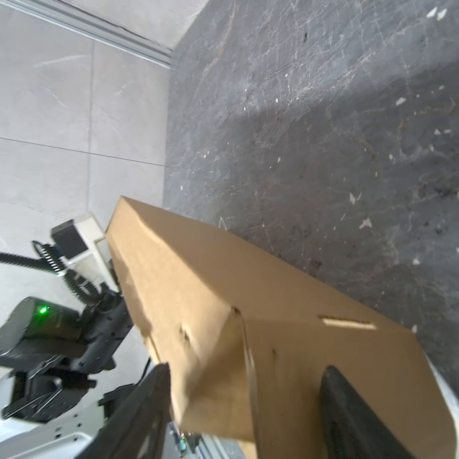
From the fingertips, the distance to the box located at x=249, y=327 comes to 0.020 meters.
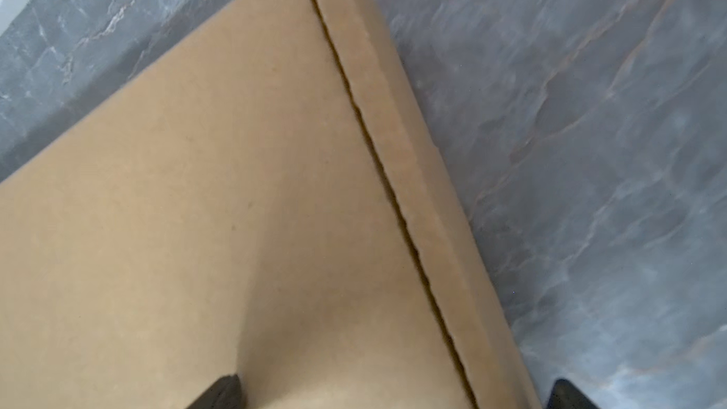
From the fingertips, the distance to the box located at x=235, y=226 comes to 0.060 meters.
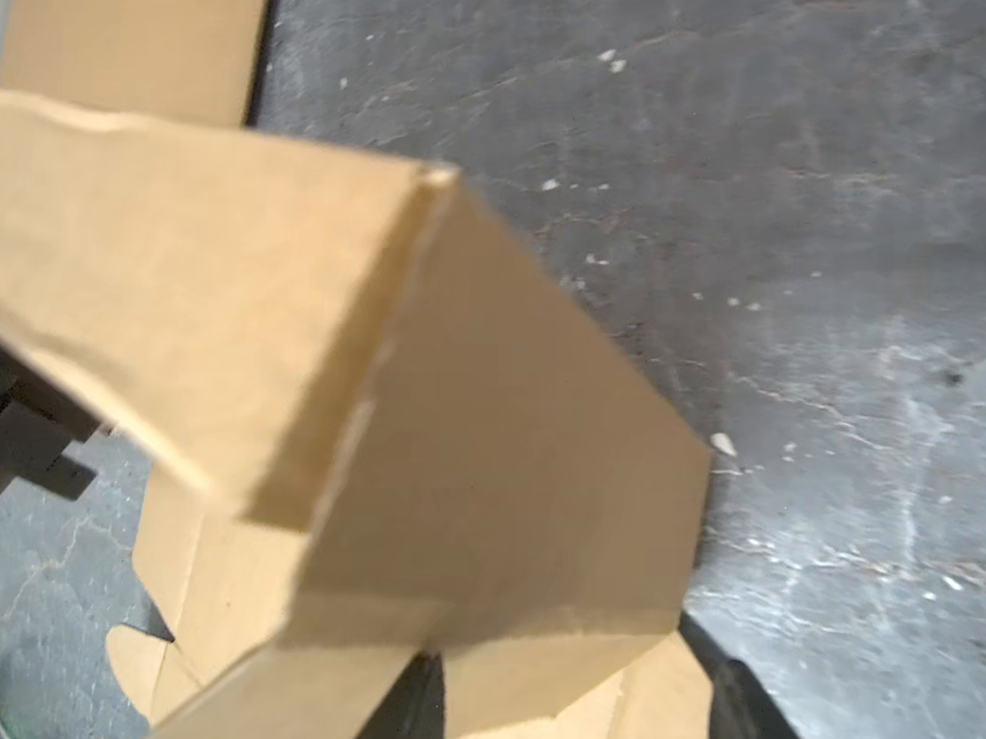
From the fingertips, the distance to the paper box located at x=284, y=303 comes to 0.067 meters.
